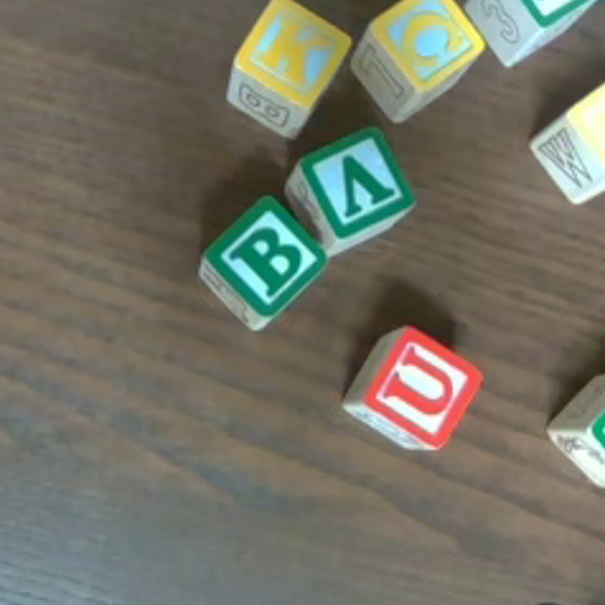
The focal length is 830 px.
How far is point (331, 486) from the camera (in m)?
0.291
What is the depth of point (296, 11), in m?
0.274
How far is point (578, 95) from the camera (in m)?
0.309
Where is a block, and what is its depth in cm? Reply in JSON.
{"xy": [291, 54], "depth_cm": 27.3}
